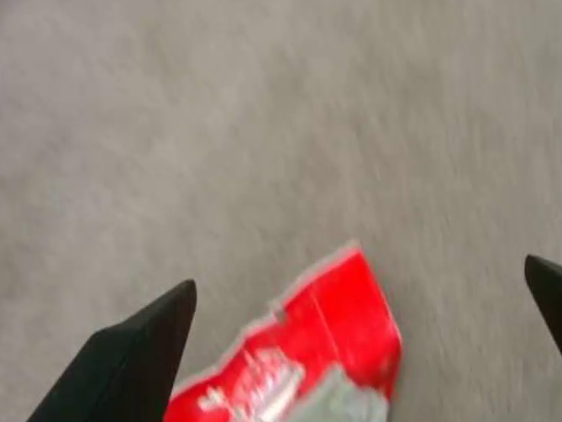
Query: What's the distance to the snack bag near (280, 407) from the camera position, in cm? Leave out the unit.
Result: 22.7
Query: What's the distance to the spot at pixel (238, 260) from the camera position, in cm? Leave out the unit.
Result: 31.2
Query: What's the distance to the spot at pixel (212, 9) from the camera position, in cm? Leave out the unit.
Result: 44.1
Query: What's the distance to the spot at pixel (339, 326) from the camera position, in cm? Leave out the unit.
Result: 24.0
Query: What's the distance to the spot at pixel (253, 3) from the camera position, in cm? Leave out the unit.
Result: 43.3
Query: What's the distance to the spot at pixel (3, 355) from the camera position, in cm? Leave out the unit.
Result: 31.8
